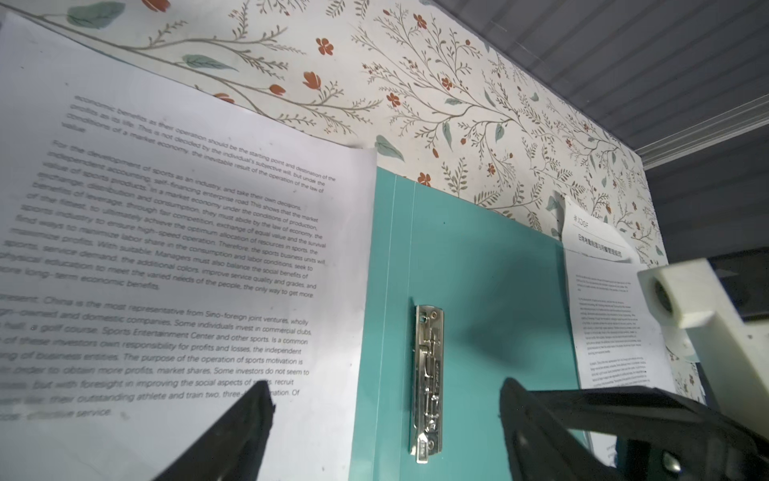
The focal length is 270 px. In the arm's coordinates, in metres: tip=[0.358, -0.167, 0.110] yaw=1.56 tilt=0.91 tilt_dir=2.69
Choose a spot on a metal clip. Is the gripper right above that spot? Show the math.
Metal clip: pixel (428, 338)
Spot straight below the gripper: (314, 373)
Error right in the picture ≈ 0.085 m
Error up in the picture ≈ 0.019 m
Picture right, in the arm's axes = (cos(yaw), sin(yaw)) = (cos(1.56), sin(1.56)) = (0.011, 1.000)
Picture up, in the arm's axes = (-sin(yaw), cos(yaw)) = (-1.000, 0.011)
Move = error right × picture right + error up × picture up = 0.085 × (0.011, 1.000) + 0.019 × (-1.000, 0.011) = (-0.018, 0.085) m
Target = tip + move = (0.358, -0.167) + (-0.018, 0.085) = (0.340, -0.082) m
Length of the move = √((-0.018)² + 0.085²) = 0.087 m
Lined up (within 0.02 m)? 0.087 ≥ 0.02, so no
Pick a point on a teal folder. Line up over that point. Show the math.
Teal folder: pixel (457, 259)
Spot straight below the gripper: (314, 373)
Error right in the picture ≈ 0.123 m
Error up in the picture ≈ 0.082 m
Picture right, in the arm's axes = (cos(yaw), sin(yaw)) = (cos(1.56), sin(1.56)) = (0.011, 1.000)
Picture up, in the arm's axes = (-sin(yaw), cos(yaw)) = (-1.000, 0.011)
Move = error right × picture right + error up × picture up = 0.123 × (0.011, 1.000) + 0.082 × (-1.000, 0.011) = (-0.081, 0.124) m
Target = tip + move = (0.358, -0.167) + (-0.081, 0.124) = (0.277, -0.043) m
Length of the move = √((-0.081)² + 0.124²) = 0.148 m
Already lined up (within 0.02 m)? 0.148 ≥ 0.02, so no
